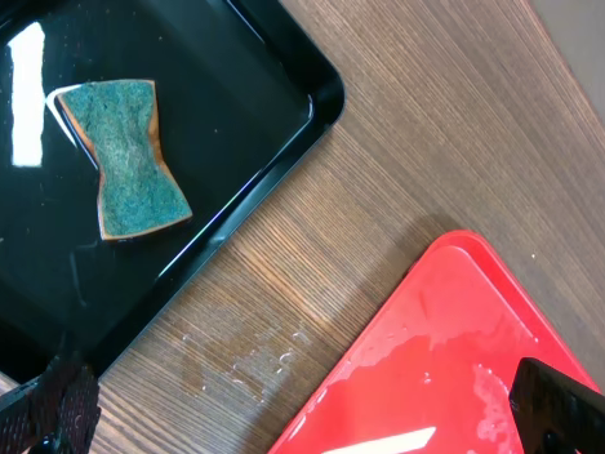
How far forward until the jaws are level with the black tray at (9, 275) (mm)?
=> Close to 142 mm.
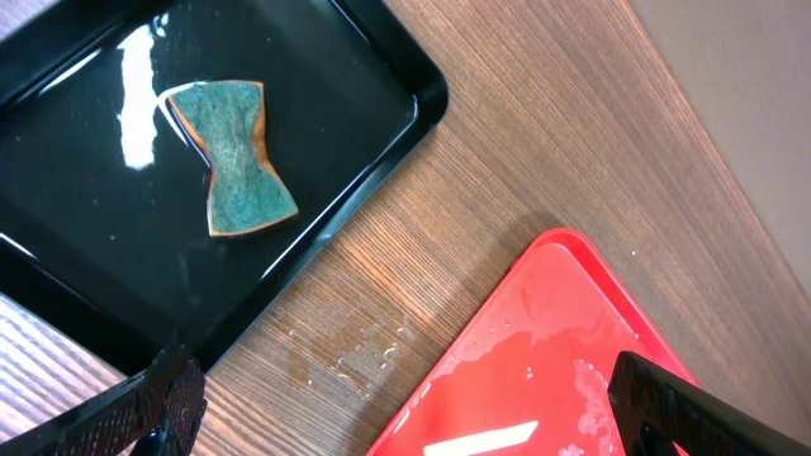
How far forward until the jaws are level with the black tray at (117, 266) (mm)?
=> Close to 143 mm.
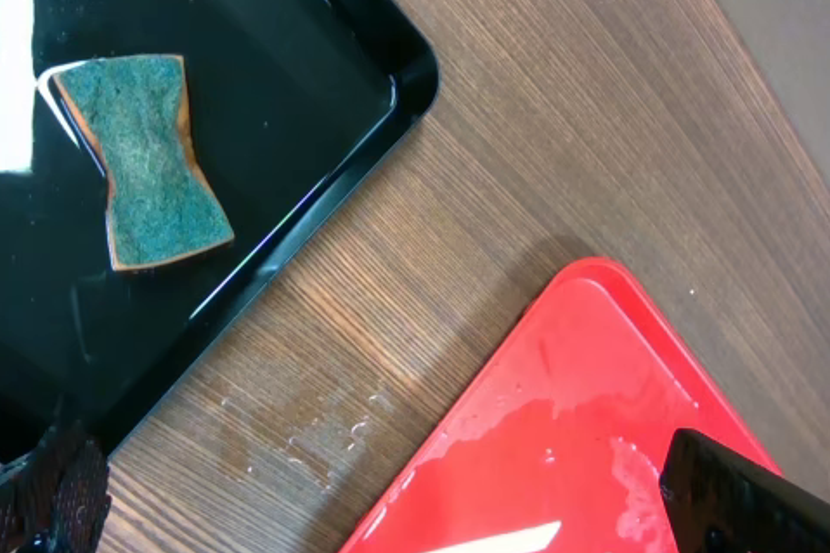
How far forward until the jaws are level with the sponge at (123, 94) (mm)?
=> Close to 174 mm.
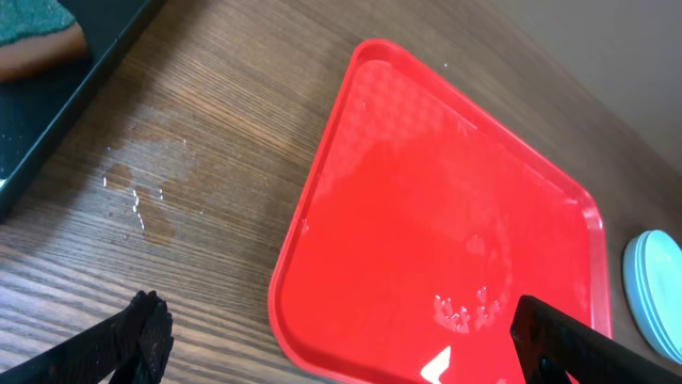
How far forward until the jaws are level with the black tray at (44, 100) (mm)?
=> Close to 126 mm.
